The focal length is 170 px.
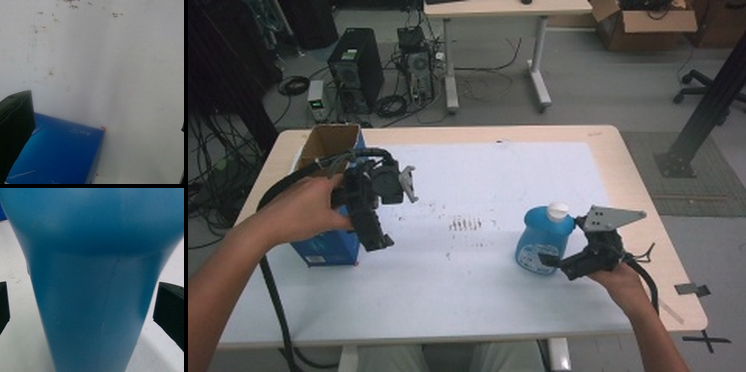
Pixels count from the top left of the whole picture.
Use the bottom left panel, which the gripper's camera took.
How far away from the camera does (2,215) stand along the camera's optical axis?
14.64 inches

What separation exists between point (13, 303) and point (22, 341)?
57mm

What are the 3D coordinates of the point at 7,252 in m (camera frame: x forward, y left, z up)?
(0.283, 0.154, 0.050)

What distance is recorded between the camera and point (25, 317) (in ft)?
0.623

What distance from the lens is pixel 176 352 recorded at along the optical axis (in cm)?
17.8

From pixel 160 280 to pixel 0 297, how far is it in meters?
0.225

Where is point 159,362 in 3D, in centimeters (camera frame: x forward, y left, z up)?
(16.9, -6.2, -7.8)

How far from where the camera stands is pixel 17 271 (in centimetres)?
24.8

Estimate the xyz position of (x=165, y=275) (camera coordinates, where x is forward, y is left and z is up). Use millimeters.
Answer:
(262, -106, 6)

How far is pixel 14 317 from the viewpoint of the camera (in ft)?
0.616

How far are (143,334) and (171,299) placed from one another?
0.360 ft

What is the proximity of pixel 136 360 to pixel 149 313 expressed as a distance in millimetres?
63

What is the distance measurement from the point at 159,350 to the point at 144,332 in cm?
2.1

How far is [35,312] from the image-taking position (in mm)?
196

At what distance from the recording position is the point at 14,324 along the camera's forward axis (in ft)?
0.594

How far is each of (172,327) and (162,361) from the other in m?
0.098

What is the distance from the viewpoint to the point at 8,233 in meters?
0.334

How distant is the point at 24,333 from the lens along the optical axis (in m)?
0.175
